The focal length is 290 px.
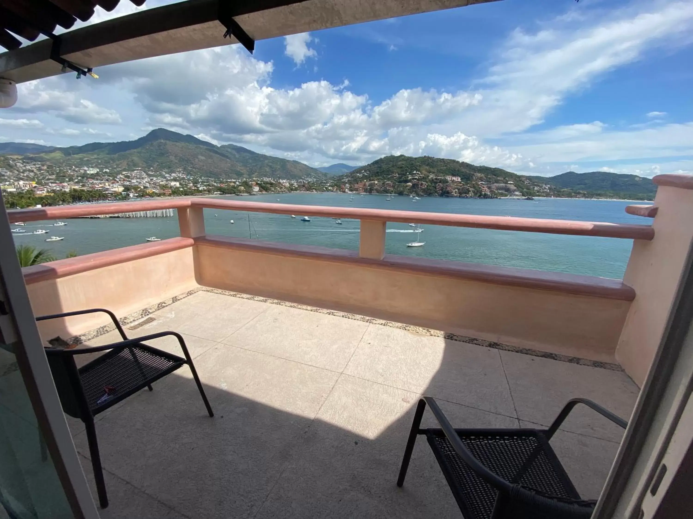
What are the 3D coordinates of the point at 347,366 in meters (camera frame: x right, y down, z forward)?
(0.01, 0.88, 2.43)

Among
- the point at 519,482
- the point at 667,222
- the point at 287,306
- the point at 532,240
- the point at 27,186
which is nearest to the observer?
the point at 519,482

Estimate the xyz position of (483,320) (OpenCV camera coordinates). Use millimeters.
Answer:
(1330, 592, 2846)

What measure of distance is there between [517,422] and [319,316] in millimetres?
1998

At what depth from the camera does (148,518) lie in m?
1.33

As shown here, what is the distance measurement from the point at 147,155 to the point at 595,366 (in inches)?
1292

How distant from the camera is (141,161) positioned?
23.0m

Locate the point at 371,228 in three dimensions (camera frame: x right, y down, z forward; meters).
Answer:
(0.25, -0.32, 3.03)

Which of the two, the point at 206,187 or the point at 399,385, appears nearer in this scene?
the point at 399,385

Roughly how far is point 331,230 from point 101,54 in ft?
73.7

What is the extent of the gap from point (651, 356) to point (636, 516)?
265 cm

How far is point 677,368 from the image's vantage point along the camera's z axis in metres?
0.45

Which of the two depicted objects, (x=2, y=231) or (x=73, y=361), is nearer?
(x=2, y=231)

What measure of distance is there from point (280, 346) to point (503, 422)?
182cm

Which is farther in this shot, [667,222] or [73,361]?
[667,222]

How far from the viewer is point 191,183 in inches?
563

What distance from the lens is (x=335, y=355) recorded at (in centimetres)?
257

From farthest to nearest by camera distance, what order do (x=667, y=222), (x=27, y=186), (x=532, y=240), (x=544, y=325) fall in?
1. (x=532, y=240)
2. (x=27, y=186)
3. (x=544, y=325)
4. (x=667, y=222)

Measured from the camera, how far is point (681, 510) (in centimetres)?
43

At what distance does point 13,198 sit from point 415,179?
49.0 feet

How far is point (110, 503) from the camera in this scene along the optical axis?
1.38 metres

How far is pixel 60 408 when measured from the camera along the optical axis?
0.83 meters

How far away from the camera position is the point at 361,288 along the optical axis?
127 inches
